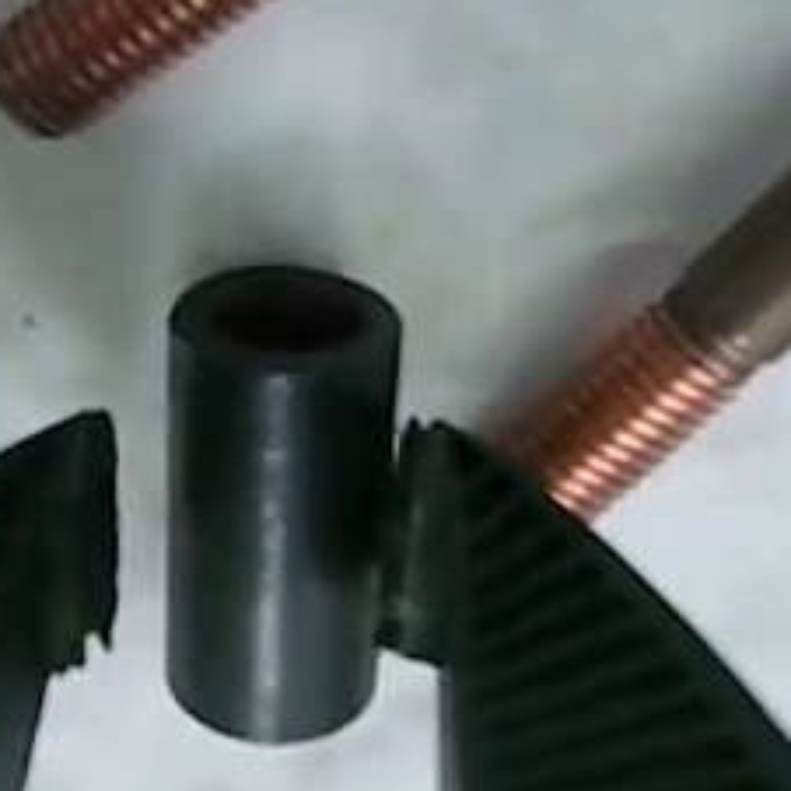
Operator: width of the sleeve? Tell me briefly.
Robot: The breadth of the sleeve is about 0.7 inches.
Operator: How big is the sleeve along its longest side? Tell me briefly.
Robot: The longest side of the sleeve is approximately 1.5 inches.
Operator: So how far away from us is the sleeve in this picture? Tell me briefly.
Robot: The distance between the lens and the sleeve is 4.6 inches.
